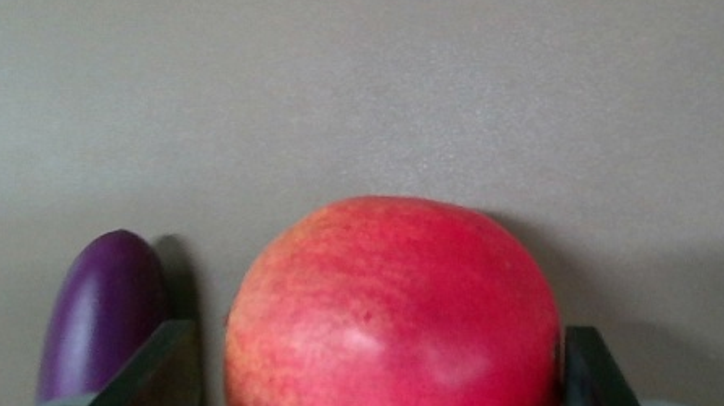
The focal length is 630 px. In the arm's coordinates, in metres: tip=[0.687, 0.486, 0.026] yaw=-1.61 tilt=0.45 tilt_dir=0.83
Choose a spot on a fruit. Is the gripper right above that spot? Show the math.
Fruit: at (393, 345)
Where the gripper would land: (386, 340)
Offset right in the image ≈ 0.018 m
Offset up in the image ≈ 0.007 m
Image right, in the arm's axes = (cos(yaw), sin(yaw)) = (cos(-1.61), sin(-1.61)) = (-0.039, -0.999)
Image up, in the arm's axes = (-sin(yaw), cos(yaw)) = (0.999, -0.039)
Move = offset right × image right + offset up × image up = 0.018 × (-0.039, -0.999) + 0.007 × (0.999, -0.039) = (0.006, -0.018) m
New position = tip + move = (0.687, 0.486) + (0.006, -0.018) = (0.693, 0.468) m
Length of the move = √(0.006² + (-0.018)²) = 0.019 m
Lined up (within 0.02 m)? 0.019 < 0.02, so yes
